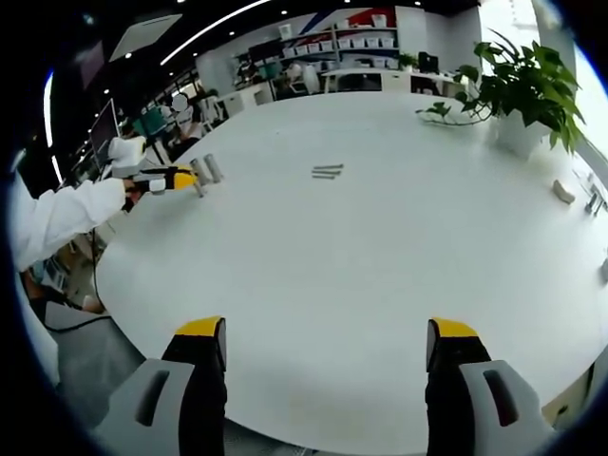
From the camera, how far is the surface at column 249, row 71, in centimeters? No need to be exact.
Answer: About 304 centimeters.
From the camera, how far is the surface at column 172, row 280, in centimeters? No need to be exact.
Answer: About 23 centimeters.
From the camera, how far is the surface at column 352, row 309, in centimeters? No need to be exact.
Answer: About 17 centimeters.
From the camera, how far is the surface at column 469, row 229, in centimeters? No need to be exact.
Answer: About 20 centimeters.
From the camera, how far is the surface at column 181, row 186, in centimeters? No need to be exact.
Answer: About 31 centimeters.
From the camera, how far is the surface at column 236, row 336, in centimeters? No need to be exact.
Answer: About 17 centimeters.
